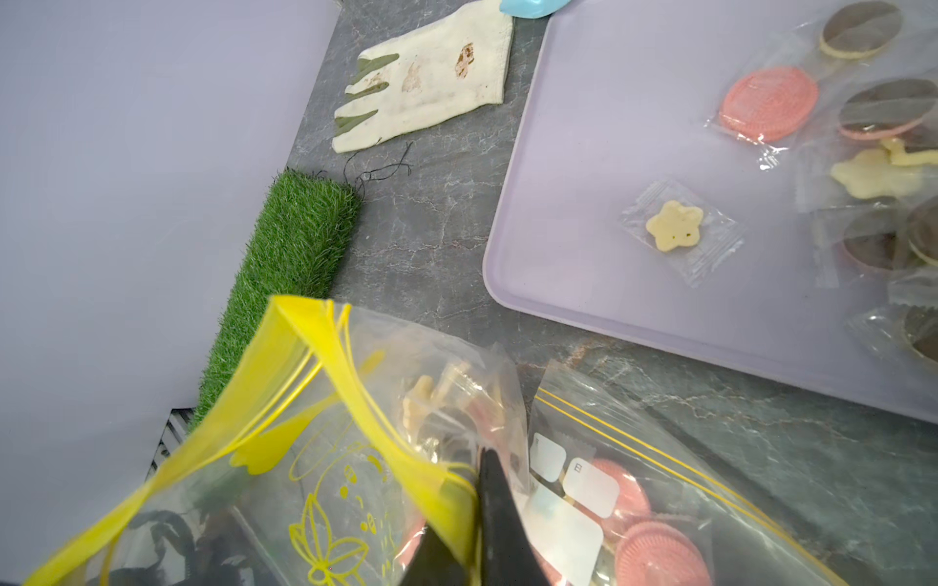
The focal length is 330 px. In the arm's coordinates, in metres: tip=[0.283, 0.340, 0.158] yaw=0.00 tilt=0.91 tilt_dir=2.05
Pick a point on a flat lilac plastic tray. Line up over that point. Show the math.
Flat lilac plastic tray: pixel (585, 127)
Spot straight below the gripper: (581, 434)
Gap right in the picture ≈ 0.021 m
Gap up in the picture ≈ 0.210 m
Picture right, in the arm's axes = (cos(yaw), sin(yaw)) = (cos(0.00), sin(0.00)) = (1.000, 0.000)
Picture up, in the arm's axes = (-sin(yaw), cos(yaw)) = (0.000, 1.000)
Move = gap right · picture right + gap up · picture up = 0.021 · (1.000, 0.000) + 0.210 · (0.000, 1.000) = (0.021, 0.210) m
Goal = tip + move = (0.283, 0.340) + (0.021, 0.210) = (0.304, 0.550) m
Distance to move = √(0.021² + 0.210²) = 0.211 m
Lined up before the move (within 0.02 m)? 0.211 ≥ 0.02, so no
